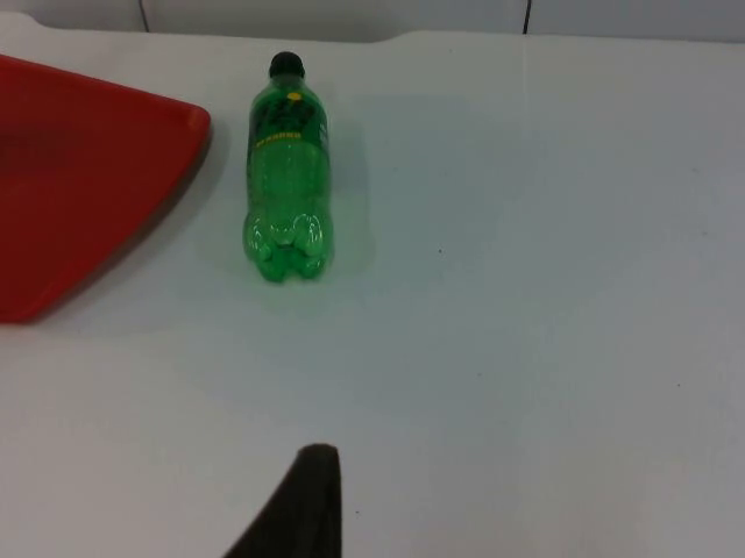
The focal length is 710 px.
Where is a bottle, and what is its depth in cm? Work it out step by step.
Position in the image: (288, 221)
Endpoints: (247, 167), (328, 167)
Apparent size = 328 - 247 = 81 px
Physical size ≈ 6.0 cm
Distance = focal length · physical size / apparent size = 710 · 6.0 / 81 = 52.6 cm
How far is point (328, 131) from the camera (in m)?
0.629
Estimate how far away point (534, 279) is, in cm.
51.4
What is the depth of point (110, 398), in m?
0.452
